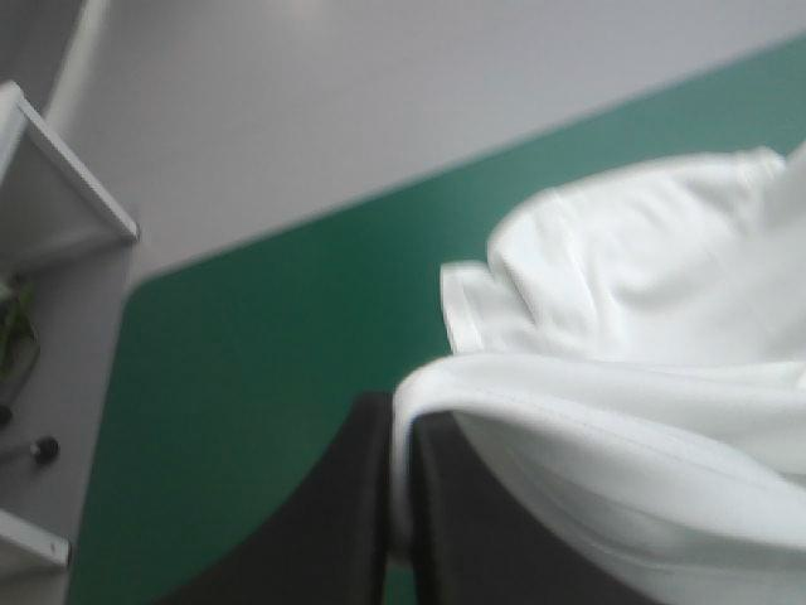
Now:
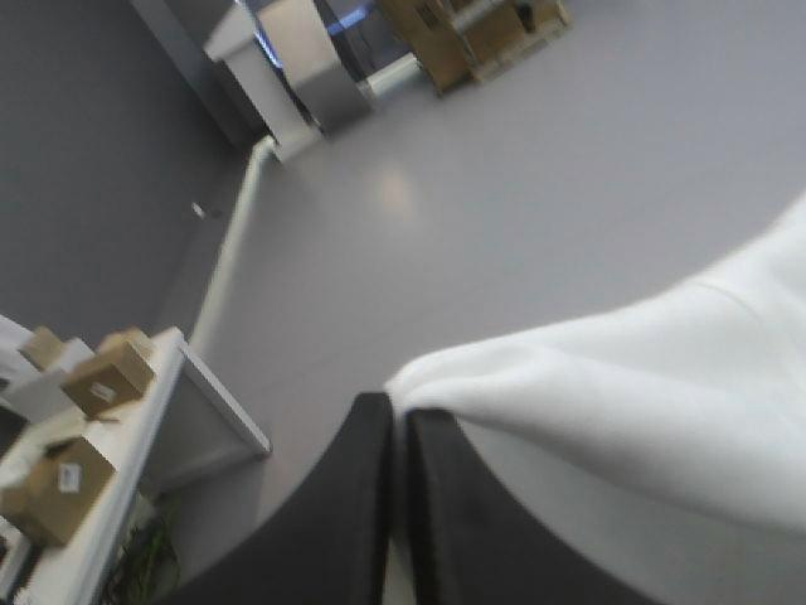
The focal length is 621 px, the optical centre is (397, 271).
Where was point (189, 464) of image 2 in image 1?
[45, 244]
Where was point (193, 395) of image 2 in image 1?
[41, 164]
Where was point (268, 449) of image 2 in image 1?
[135, 233]
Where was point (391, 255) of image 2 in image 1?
[280, 35]
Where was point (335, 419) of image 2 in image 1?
[210, 205]
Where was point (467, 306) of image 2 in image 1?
[360, 96]
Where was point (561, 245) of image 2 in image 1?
[465, 35]
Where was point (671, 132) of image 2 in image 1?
out of view
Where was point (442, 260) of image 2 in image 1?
[337, 44]
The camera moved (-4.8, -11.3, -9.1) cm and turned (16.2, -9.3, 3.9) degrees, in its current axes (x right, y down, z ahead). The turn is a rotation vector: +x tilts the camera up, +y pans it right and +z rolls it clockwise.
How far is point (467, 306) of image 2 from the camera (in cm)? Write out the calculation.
Same point in image 1: (360, 96)
Lens distortion: small
Corrected for the turn = (360, 96) rotated by (-16.2, 9.3, -3.9) degrees = (456, 275)
Disparity in y = 275 - 306 = -31 px
Pixels from centre = 275 - 271 = 4 px
Depth = (focal length * move down - pixels from centre * move ahead) / disparity = (621 * (-11.3) - 4 * (-9.1)) / (-31) = (-7017.3 - (-36.4)) / (-31) = -6980.9 / (-31) = 225.2 cm
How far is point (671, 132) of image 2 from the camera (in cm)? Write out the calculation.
Same point in image 1: out of view, so can't triangulate
Depth by eye ≈ 247.5 cm
